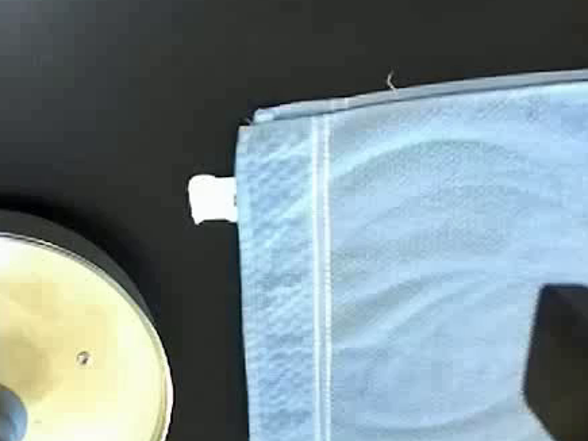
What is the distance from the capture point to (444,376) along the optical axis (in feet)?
2.69

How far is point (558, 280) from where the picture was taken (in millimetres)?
797

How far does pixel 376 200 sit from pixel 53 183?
235mm

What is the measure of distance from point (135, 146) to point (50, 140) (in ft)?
0.20

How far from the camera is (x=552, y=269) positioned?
792 millimetres

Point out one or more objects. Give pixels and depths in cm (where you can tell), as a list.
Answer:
- lid (88, 305): 69.6 cm
- knob (11, 417)

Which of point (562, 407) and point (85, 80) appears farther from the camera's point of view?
point (85, 80)

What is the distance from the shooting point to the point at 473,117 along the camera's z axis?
0.72 m

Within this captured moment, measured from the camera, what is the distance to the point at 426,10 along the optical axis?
27.48 inches

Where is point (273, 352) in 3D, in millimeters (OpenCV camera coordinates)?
(-17, 101, 776)

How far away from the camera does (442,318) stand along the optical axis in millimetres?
799

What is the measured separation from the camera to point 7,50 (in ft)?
2.11

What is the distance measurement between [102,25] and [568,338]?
53.9 cm

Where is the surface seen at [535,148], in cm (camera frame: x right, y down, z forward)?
(16.2, -5.0, 74.2)

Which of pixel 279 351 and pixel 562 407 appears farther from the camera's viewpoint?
pixel 279 351

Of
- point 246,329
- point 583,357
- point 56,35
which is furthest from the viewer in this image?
point 246,329

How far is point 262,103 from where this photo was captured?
699 millimetres

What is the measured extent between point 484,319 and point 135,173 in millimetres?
295
